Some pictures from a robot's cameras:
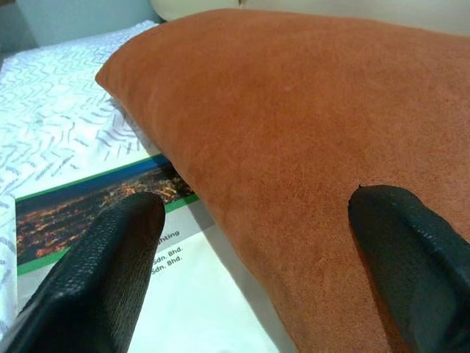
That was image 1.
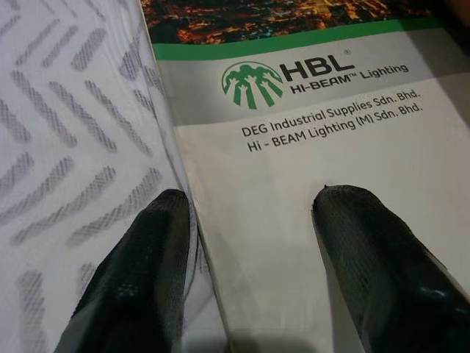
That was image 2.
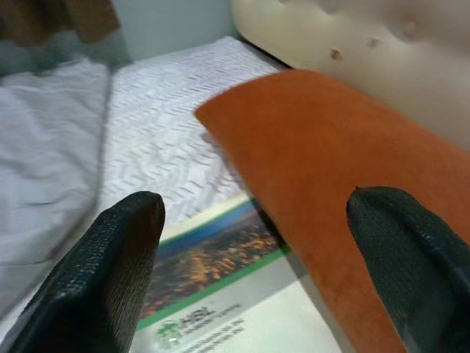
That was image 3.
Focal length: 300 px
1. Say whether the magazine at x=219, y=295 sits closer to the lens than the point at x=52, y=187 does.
yes
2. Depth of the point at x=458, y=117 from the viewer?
about 0.346 meters
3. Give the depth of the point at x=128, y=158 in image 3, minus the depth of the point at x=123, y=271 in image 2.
0.480 meters
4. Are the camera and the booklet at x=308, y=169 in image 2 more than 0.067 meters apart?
yes
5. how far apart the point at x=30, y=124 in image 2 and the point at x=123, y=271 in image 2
about 0.089 meters
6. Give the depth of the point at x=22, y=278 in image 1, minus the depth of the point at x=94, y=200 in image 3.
-0.234 meters
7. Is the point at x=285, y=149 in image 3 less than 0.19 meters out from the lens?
no
